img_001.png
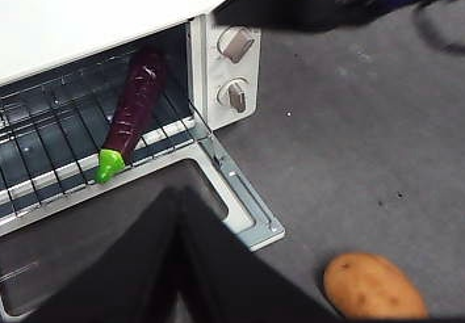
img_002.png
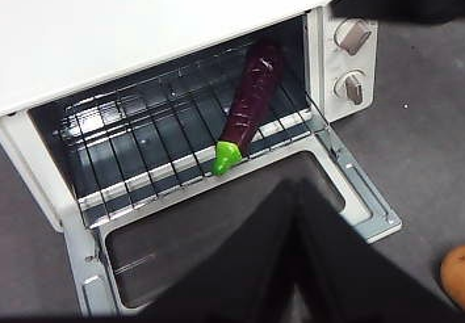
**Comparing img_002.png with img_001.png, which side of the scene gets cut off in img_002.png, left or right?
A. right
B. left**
A. right

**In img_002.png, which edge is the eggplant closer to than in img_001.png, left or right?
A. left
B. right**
B. right

